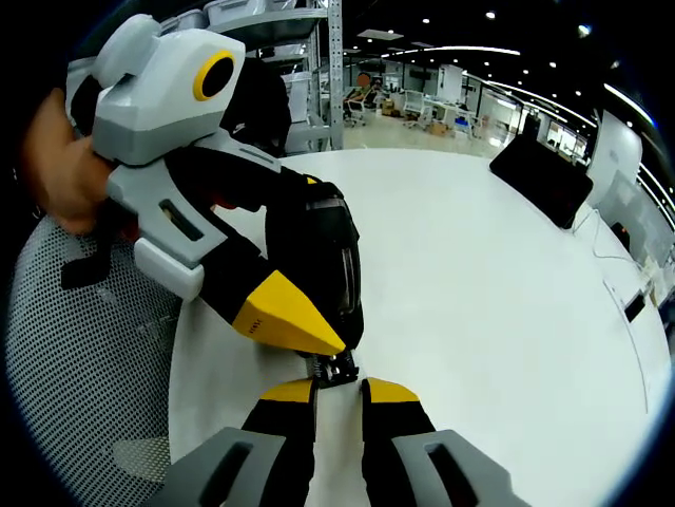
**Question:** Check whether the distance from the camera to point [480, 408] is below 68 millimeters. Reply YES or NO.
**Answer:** NO

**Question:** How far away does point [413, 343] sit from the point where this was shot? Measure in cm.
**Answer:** 14.4 centimeters

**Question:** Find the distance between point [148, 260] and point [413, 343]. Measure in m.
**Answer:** 0.161 meters

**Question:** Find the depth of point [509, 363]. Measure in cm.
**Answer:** 12.1 centimeters

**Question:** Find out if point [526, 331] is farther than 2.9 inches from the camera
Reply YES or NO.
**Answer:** YES

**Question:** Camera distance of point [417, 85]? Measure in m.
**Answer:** 3.751 meters

